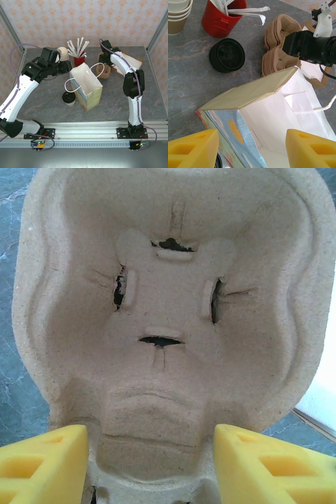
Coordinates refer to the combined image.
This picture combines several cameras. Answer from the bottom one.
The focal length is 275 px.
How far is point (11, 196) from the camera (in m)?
0.201
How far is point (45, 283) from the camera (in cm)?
9.3
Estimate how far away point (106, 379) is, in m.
0.098
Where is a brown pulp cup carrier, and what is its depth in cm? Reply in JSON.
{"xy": [167, 294], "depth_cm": 12.6}
